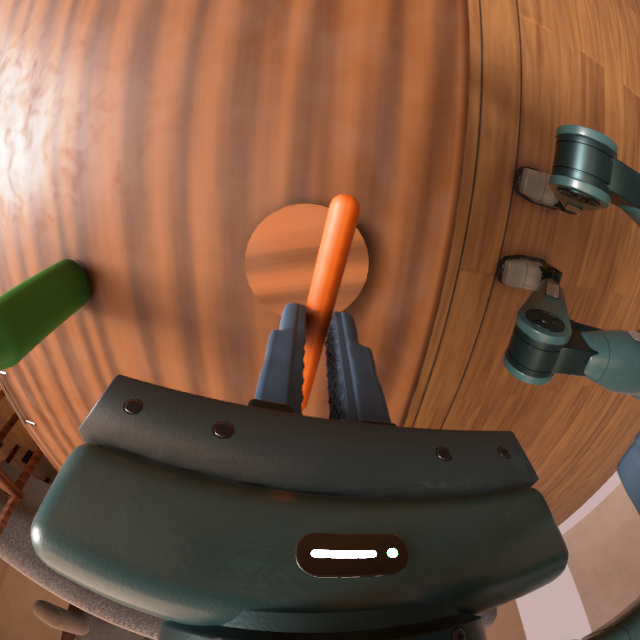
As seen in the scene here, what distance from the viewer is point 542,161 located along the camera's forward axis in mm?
590

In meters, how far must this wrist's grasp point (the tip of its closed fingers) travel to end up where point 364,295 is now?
0.11

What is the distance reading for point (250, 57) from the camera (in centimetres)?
16.0

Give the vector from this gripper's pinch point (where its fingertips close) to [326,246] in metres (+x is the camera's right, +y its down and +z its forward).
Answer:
(0.005, -0.035, -0.022)

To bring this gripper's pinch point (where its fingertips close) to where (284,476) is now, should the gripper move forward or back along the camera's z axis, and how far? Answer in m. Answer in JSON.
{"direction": "back", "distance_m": 0.103}

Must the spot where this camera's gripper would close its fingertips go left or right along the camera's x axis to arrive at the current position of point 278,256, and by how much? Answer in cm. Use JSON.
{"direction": "left", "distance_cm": 3.1}

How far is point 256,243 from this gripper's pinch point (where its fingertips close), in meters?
0.11

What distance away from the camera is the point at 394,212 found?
223 mm

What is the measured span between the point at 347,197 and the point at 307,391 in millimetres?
108

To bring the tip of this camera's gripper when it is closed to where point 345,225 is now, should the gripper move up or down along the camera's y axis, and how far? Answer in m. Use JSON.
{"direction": "up", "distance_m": 0.043}

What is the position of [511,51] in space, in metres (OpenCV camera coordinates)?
(0.511, -0.716, 0.442)

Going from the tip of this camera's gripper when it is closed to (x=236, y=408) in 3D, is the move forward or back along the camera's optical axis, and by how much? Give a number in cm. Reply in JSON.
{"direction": "back", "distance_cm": 9.1}

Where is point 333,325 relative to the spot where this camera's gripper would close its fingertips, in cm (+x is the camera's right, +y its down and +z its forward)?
(0.8, 0.0, -1.1)

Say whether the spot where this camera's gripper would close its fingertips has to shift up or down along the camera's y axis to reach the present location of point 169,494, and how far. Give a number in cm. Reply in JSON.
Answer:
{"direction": "down", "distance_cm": 2.7}

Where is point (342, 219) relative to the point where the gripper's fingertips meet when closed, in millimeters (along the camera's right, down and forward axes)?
(12, -46, -29)

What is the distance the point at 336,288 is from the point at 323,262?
0.01 meters

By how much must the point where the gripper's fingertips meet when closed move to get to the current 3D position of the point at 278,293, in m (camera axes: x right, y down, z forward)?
(-0.033, -0.024, 0.093)

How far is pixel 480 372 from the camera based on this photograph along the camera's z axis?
3.035ft

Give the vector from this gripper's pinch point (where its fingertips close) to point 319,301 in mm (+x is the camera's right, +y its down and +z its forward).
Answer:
(2, -11, -11)
